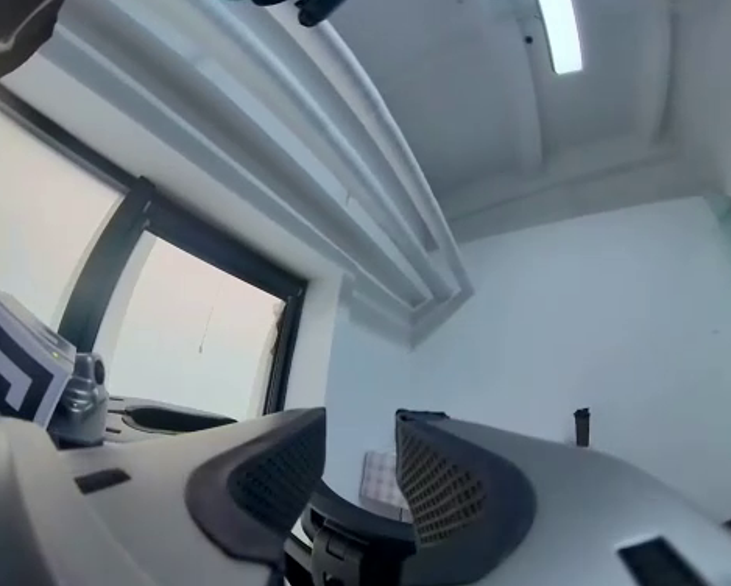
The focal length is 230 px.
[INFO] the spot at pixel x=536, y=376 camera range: 1.38 m.
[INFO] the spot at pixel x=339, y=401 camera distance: 1.07 m.
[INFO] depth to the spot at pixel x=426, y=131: 2.04 m.
